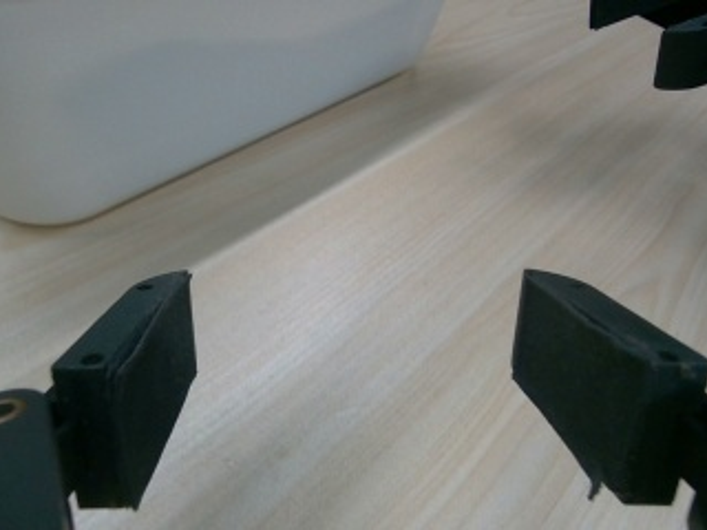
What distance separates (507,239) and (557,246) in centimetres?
2.6

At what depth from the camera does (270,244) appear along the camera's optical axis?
19.4 cm

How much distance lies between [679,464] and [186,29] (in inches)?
6.23

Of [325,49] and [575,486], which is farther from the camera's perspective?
[325,49]

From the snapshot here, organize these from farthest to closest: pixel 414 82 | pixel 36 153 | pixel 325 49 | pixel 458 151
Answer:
1. pixel 414 82
2. pixel 458 151
3. pixel 325 49
4. pixel 36 153

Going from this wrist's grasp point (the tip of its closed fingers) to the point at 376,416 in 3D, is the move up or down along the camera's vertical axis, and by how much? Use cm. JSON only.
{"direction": "down", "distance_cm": 4.4}

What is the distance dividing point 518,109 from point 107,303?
26.0 cm

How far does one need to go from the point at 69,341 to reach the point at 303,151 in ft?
0.44

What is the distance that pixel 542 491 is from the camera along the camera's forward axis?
0.525 feet

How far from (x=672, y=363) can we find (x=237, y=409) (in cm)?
12.2

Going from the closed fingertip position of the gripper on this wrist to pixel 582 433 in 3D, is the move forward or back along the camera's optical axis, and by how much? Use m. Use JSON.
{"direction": "back", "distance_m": 0.037}

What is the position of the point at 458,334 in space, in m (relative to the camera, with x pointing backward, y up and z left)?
(-0.190, -0.027, -0.040)

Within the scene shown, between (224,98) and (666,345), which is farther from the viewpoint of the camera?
(224,98)

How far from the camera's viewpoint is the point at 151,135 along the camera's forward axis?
0.17 m

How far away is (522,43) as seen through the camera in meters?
0.36

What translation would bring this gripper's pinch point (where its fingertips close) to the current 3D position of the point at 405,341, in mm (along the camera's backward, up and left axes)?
(-69, -22, -17)

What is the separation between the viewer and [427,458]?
15.7 centimetres

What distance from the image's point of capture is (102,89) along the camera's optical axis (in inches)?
5.44

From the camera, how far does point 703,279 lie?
0.798 ft

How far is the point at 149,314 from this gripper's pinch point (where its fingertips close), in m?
0.05

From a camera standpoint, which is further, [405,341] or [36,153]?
[405,341]

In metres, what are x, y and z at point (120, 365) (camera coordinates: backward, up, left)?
(-0.061, -0.013, 0.031)

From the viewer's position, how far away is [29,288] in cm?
15.7

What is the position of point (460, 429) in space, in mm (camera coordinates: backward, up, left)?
(-166, -56, -36)

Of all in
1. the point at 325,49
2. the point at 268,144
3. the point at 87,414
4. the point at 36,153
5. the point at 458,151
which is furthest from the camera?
the point at 458,151

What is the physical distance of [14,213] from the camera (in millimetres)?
161

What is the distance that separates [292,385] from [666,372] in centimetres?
11.8
